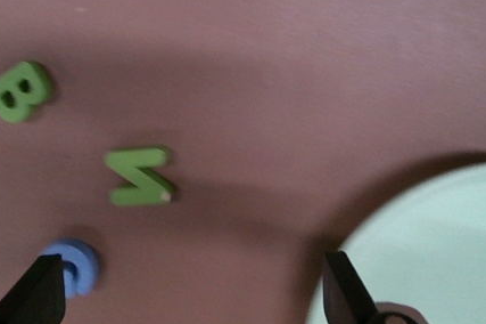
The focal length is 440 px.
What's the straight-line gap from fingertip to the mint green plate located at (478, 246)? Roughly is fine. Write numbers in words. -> Sixteen centimetres
